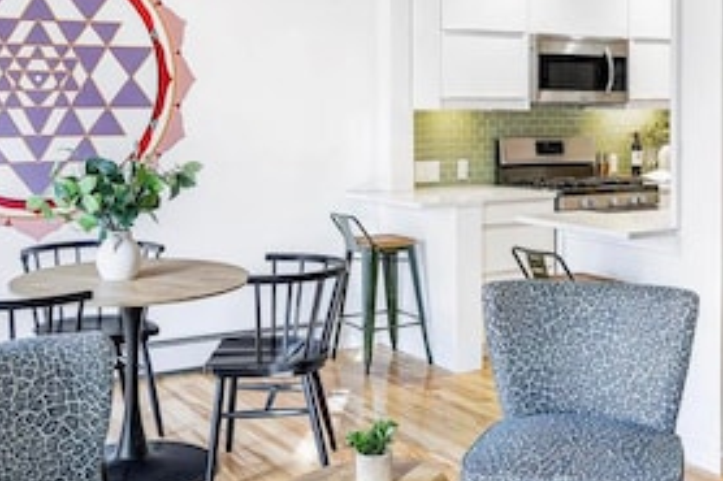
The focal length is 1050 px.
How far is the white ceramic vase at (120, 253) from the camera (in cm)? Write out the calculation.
Opposite edges: (117, 230), (117, 282)
Real size: about 19.5 cm
Size in the image = 282 - 230 = 52 px
Distance = focal length * real size / size in the image = 1050 * 19.5 / 52 = 393.8 cm
